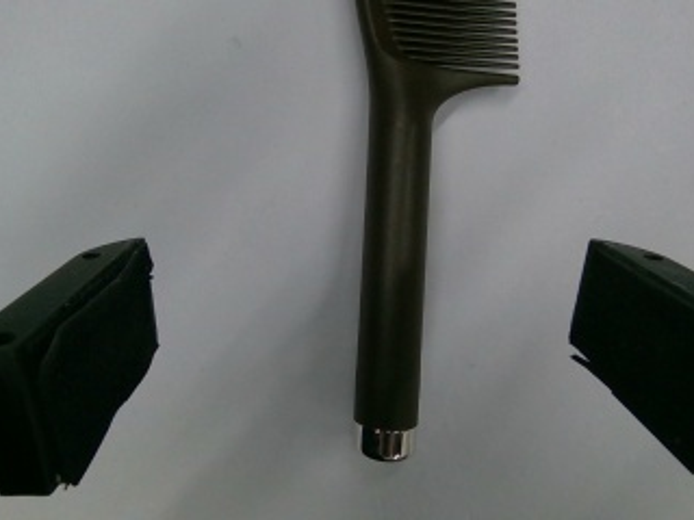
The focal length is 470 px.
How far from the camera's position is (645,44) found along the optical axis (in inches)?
5.93

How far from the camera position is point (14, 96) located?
144 millimetres

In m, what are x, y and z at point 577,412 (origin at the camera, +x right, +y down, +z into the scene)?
(0.076, 0.050, 0.156)

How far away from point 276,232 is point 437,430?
8.3cm

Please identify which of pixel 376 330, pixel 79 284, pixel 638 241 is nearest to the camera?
pixel 79 284

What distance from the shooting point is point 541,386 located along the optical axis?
155 mm

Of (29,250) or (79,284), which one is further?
(29,250)

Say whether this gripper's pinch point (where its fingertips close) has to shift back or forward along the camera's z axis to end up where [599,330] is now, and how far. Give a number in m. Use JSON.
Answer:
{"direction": "back", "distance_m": 0.020}

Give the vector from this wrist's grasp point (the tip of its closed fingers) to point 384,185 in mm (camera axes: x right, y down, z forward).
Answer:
(4, -23, 23)

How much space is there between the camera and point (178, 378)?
150mm

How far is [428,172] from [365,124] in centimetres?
2.6

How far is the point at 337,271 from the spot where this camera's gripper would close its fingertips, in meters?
0.040

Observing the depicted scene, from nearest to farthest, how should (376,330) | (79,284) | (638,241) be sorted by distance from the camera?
1. (79,284)
2. (376,330)
3. (638,241)

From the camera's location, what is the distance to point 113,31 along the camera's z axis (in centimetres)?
14.4

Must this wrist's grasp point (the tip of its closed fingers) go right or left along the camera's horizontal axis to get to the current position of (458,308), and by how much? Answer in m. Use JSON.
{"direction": "right", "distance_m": 0.029}

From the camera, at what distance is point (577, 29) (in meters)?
0.150

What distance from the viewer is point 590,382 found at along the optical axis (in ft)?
0.510

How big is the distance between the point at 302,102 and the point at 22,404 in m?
0.115

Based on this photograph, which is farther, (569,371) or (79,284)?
(569,371)

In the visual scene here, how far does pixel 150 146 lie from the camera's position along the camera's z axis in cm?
14.6

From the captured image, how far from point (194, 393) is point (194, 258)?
0.143ft

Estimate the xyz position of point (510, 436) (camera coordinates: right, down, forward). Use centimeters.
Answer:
(5.3, 5.8, 15.5)

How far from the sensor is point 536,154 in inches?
5.95

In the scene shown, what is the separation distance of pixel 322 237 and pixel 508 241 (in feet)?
0.196

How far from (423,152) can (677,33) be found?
9.3 cm

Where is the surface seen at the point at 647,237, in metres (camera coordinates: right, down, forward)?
(0.097, -0.007, 0.154)

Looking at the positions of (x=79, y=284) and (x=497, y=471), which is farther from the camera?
(x=497, y=471)
